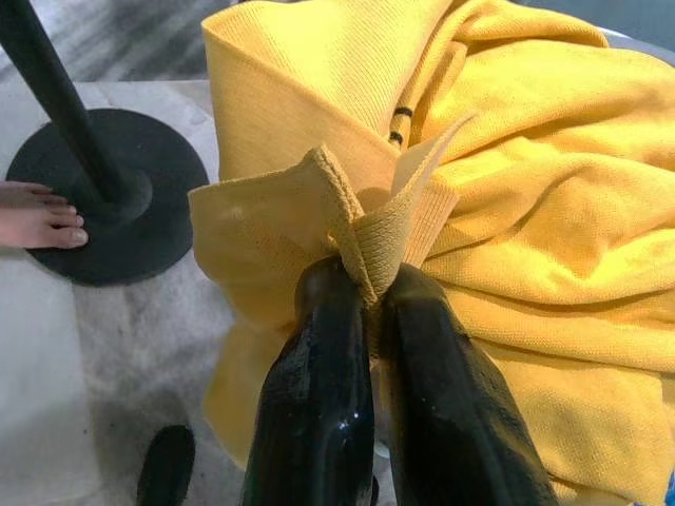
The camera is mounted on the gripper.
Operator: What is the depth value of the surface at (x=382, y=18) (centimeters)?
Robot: 12.8 cm.
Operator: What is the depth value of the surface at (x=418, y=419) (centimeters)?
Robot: Roughly 5.9 cm.
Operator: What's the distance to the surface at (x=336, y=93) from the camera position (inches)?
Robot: Around 4.6 in.
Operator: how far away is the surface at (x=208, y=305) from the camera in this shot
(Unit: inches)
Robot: Somewhere near 27.7 in.
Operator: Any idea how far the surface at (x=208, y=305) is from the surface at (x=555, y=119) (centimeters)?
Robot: My estimate is 64.6 cm.
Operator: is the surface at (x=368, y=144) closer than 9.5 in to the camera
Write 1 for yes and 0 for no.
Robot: 1
